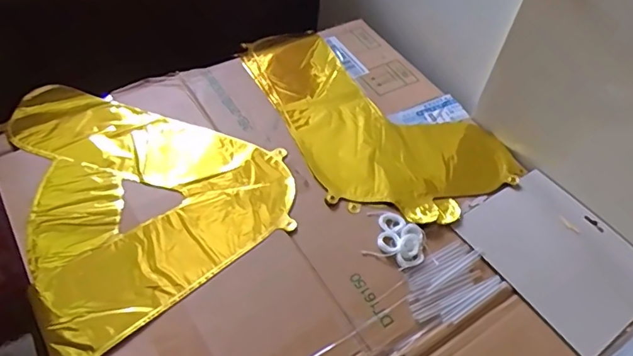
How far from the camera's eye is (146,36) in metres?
1.084

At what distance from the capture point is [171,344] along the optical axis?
47.7cm

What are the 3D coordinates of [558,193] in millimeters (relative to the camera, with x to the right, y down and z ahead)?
(309, 20, 640)

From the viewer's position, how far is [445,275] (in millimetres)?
545

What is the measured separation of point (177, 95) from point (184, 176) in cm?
13.1

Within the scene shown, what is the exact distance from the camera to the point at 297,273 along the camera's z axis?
1.745 feet

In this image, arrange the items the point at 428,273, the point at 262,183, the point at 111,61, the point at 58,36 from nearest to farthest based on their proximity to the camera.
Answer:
the point at 428,273, the point at 262,183, the point at 58,36, the point at 111,61

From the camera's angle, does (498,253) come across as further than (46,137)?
No

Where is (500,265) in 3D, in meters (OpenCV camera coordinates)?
(0.204, 0.097, 0.557)

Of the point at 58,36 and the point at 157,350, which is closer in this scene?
the point at 157,350

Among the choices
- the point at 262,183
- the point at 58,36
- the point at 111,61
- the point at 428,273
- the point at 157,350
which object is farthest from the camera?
the point at 111,61

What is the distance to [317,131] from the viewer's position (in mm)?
674

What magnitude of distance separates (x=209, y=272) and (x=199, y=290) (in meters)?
0.023

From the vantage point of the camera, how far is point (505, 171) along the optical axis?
0.651m

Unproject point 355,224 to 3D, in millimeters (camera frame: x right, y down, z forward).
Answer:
(45, 54, 582)

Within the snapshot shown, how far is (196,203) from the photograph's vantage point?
583 millimetres

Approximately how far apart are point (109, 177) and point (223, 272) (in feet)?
0.631

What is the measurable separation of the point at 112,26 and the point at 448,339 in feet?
2.953

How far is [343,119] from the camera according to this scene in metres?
0.687

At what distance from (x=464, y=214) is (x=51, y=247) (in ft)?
1.524

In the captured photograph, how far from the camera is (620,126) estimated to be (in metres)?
0.604

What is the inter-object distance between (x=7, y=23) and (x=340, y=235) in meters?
0.817

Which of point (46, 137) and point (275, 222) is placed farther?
point (46, 137)
